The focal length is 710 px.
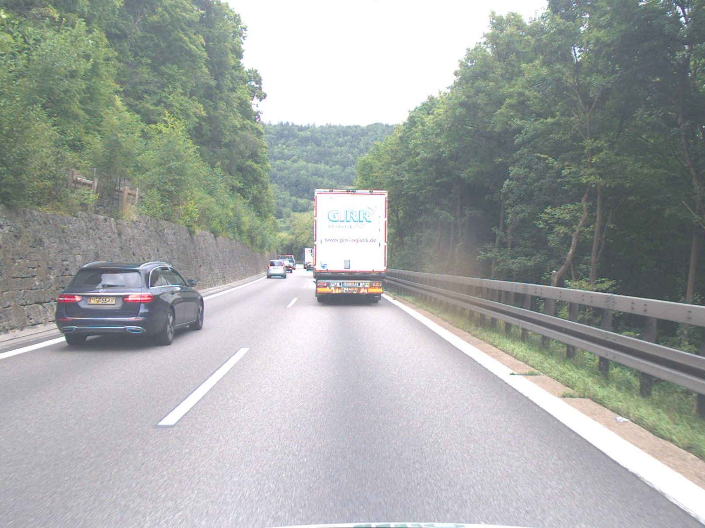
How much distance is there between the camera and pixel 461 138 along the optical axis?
32.6 meters

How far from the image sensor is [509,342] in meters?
13.3

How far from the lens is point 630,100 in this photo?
61.0 ft

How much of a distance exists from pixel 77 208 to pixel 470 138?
1958 centimetres

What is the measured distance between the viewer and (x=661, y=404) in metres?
7.45

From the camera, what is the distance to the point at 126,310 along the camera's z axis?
11098 mm

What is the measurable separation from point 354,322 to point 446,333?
144 inches

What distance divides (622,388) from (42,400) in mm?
6761

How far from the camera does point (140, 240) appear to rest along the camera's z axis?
25980 millimetres

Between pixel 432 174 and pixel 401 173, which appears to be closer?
pixel 432 174

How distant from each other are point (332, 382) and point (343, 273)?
14.7 m

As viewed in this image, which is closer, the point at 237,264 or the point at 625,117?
the point at 625,117

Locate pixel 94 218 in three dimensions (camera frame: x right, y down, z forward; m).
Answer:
(-7.61, -1.29, 21.16)

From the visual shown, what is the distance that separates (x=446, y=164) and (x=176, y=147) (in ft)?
52.6

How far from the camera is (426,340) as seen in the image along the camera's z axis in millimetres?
14430

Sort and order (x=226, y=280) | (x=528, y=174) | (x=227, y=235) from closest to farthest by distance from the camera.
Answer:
(x=528, y=174) < (x=226, y=280) < (x=227, y=235)

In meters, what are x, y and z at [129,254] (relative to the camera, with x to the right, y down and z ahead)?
(-7.46, -0.31, 23.98)

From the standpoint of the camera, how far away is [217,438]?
21.2 ft

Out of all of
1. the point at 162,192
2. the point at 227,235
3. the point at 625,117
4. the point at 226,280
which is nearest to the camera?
the point at 625,117

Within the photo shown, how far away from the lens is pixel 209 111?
64132mm

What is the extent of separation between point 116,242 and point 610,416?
733 inches

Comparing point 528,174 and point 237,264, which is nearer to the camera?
point 528,174

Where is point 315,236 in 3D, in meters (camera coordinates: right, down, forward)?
(-1.24, -0.87, 23.76)
